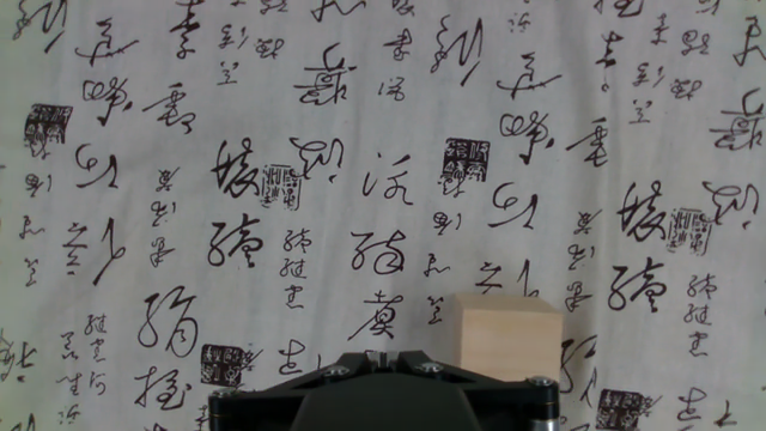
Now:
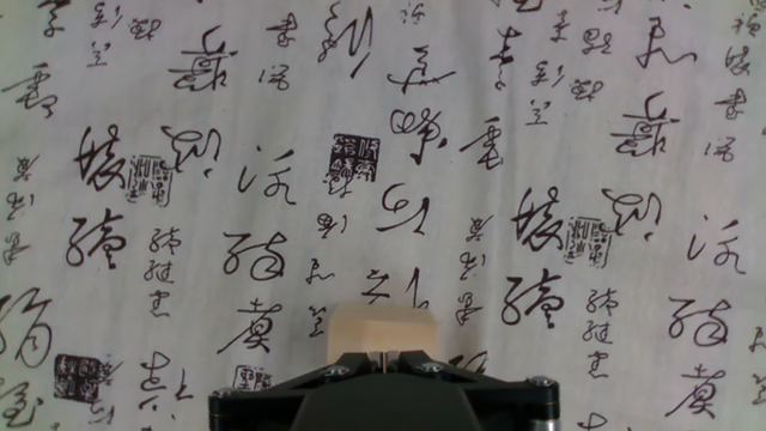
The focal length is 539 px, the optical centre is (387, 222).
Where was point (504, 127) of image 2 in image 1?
[609, 126]
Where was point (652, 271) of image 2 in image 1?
[749, 257]
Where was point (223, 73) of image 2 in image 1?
[343, 87]
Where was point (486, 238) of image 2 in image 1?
[595, 231]
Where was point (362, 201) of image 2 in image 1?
[474, 200]
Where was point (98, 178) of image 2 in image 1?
[234, 187]
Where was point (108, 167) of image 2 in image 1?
[243, 176]
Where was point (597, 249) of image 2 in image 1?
[698, 238]
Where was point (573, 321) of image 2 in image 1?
[675, 305]
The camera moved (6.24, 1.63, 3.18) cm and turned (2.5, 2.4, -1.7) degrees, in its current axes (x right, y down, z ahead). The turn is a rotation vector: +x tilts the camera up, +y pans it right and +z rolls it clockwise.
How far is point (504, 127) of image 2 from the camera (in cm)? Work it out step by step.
Same point in image 1: (609, 126)
Lens distortion: small
Corrected for the turn = (609, 126) rotated by (-2.5, -2.4, 1.7) degrees = (584, 158)
Disparity in x = 584 − 504 = 80 px
Pixels from centre = 584 − 387 = 197 px
Depth = (focal length × move right − pixels from centre × move ahead) ÷ disparity = (539 × 6.24 − 197 × 3.18) ÷ 80 = (3363.36 − 626.46) ÷ 80 = 2736.9 ÷ 80 = 34.2 cm
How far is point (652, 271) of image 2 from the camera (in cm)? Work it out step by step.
Same point in image 1: (749, 257)
Lens distortion: small
Corrected for the turn = (749, 257) rotated by (-2.5, -2.4, 1.7) degrees = (717, 290)
Disparity in x = 717 − 652 = 65 px
Pixels from centre = 717 − 387 = 330 px
Depth = (focal length × move right − pixels from centre × move ahead) ÷ disparity = (539 × 6.24 − 330 × 3.18) ÷ 65 = (3363.36 − 1049.4) ÷ 65 = 2313.96 ÷ 65 = 35.6 cm
